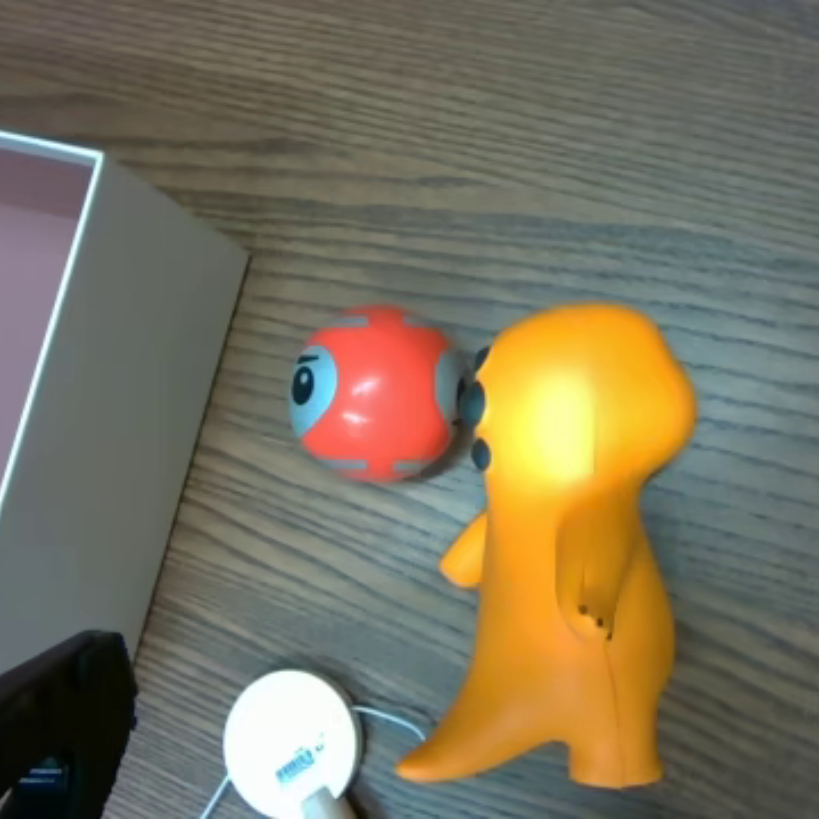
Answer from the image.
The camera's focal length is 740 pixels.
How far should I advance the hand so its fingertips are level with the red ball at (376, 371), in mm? 138 millimeters
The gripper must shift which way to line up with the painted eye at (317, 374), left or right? left
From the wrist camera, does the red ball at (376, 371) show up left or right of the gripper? left
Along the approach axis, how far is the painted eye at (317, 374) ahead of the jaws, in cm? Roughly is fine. 14 centimeters
